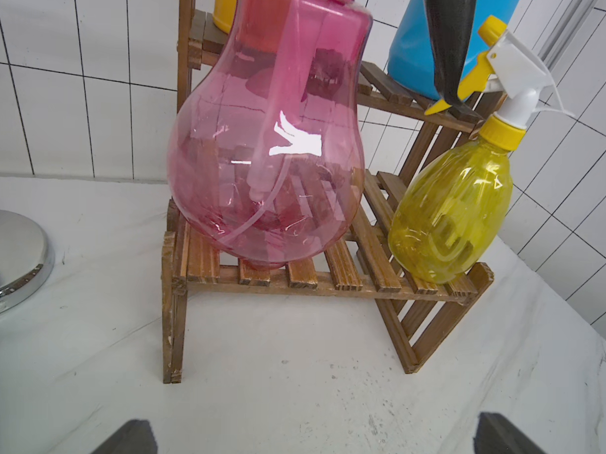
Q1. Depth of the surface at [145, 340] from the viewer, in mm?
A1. It's 341 millimeters away.

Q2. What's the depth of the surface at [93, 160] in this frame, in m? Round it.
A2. Roughly 0.51 meters.

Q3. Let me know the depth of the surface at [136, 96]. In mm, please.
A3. Maybe 479 millimeters.

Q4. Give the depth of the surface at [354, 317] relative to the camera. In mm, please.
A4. Maybe 454 millimeters.

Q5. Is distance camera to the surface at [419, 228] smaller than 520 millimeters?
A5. Yep

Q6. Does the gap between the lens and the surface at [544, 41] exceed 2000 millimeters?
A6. Nope

